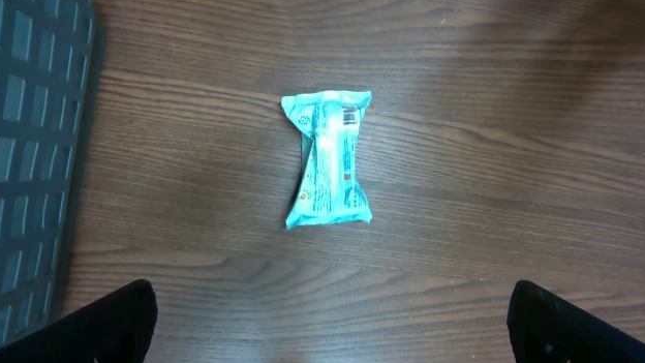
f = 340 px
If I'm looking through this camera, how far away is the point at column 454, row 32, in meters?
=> Somewhere near 0.348 m.
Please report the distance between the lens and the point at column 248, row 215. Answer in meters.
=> The point at column 248, row 215 sits about 0.329 m away.
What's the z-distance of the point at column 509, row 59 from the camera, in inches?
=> Depth: 14.0 in.
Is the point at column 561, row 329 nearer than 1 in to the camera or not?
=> Nope
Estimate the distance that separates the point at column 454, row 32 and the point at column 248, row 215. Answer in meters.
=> About 0.284 m.
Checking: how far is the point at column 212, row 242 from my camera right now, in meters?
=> Estimated at 0.326 m.
